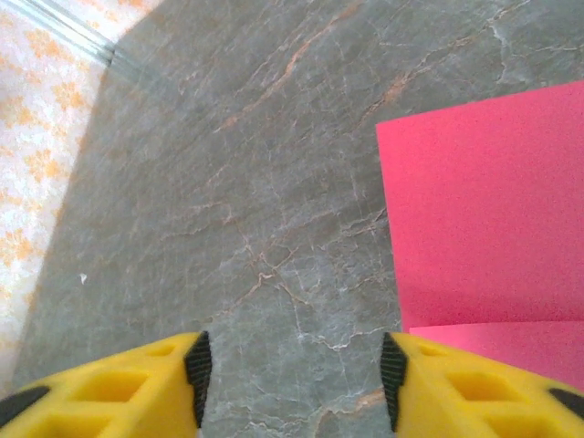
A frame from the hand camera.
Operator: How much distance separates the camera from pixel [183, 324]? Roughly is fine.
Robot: 286mm
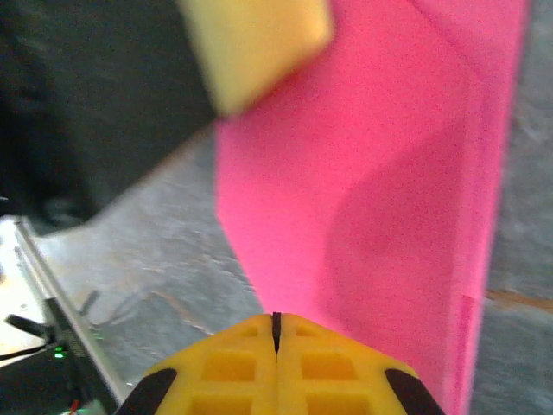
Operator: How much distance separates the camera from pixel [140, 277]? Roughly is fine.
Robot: 201mm
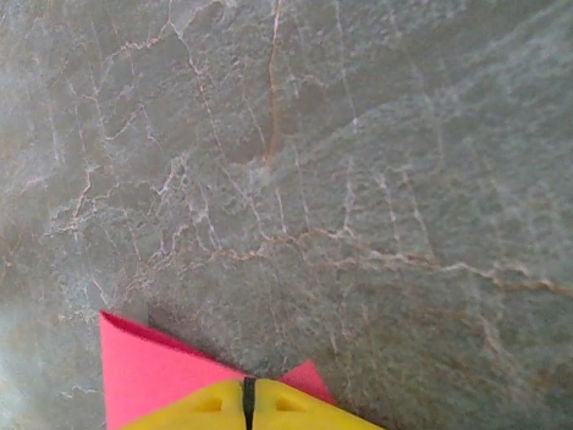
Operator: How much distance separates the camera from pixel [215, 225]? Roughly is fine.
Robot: 101mm
